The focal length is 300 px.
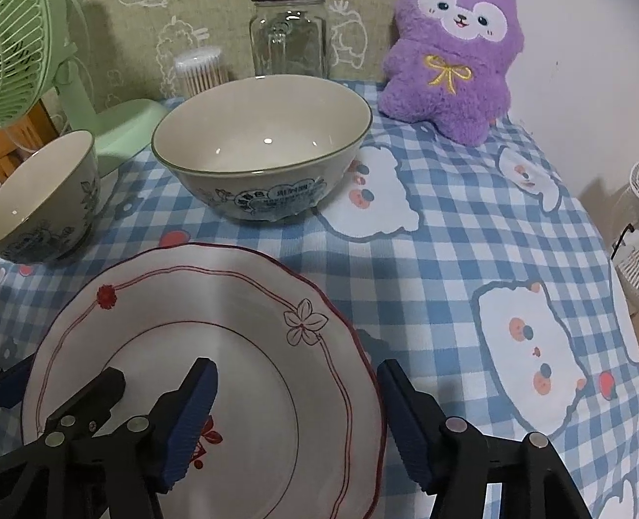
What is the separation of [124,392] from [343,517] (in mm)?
119

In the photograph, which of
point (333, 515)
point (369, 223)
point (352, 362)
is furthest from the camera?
point (369, 223)

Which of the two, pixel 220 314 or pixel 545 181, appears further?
pixel 545 181

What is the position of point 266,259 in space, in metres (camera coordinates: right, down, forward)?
(-0.024, 0.000, 0.139)

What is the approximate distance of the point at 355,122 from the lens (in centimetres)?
15.9

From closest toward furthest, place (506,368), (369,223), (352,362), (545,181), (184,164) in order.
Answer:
(352,362) < (506,368) < (184,164) < (369,223) < (545,181)

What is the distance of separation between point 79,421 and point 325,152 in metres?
0.20

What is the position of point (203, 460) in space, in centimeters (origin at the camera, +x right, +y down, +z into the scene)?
(-5.1, 9.0, 10.6)

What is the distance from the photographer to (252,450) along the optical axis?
0.362 feet

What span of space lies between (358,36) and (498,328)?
0.34m

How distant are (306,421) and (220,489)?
5.1 cm

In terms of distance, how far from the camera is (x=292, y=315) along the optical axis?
127 mm

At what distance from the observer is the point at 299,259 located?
177mm

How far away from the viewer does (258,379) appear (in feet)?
0.42

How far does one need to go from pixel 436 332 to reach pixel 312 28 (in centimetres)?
26.4

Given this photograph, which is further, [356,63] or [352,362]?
[356,63]

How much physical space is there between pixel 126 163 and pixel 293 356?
10.40 inches

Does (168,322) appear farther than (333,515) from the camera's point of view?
Yes

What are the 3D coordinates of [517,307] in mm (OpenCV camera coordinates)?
(127, 27, 162)

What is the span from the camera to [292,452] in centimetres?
10.9

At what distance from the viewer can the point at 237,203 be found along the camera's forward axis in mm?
143

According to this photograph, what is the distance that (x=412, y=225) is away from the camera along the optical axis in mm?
197

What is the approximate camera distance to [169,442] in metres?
0.06
